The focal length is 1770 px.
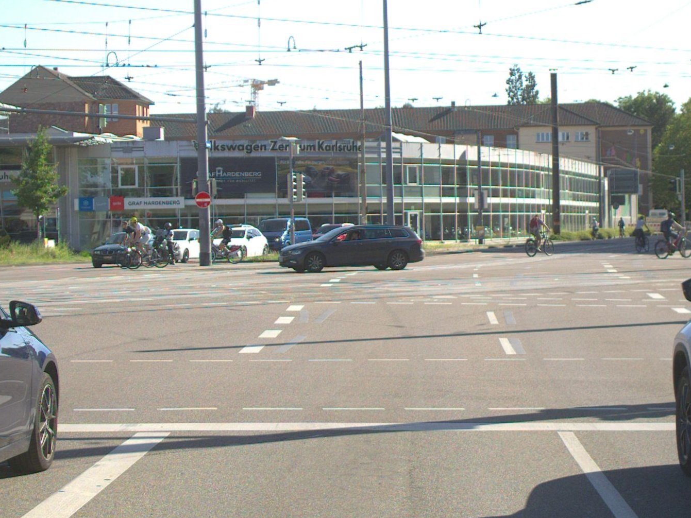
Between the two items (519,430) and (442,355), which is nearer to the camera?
(519,430)

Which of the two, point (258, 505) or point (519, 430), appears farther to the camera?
point (519, 430)

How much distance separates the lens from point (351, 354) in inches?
854

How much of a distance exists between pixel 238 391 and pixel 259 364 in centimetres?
373

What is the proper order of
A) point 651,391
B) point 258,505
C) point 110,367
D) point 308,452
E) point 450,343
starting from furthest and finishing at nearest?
point 450,343, point 110,367, point 651,391, point 308,452, point 258,505

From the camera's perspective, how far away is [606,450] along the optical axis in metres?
12.5

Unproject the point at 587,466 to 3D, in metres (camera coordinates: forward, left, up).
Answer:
(11.66, -1.59, -1.36)

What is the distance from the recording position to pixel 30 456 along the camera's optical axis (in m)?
10.9

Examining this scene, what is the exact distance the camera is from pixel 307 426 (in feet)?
45.4

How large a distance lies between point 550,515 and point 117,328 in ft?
57.0

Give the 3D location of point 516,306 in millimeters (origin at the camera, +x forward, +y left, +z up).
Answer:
(32169, -3105, -849)

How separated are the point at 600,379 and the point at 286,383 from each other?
132 inches

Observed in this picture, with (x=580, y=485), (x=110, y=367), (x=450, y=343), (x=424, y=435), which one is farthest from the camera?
(x=450, y=343)

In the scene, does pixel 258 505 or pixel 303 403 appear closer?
pixel 258 505

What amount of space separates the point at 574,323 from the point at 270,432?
15165mm

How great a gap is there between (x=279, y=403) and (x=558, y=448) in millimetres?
3634

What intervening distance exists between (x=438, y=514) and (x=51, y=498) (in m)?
2.22

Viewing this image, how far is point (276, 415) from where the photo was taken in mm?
14610

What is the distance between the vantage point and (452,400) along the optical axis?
16095 millimetres

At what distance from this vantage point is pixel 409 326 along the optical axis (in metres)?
27.2

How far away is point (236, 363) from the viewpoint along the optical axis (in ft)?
67.2

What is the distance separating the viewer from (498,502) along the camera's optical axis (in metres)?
10.1

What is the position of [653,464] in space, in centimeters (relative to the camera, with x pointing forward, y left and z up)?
(1195, -207, -138)
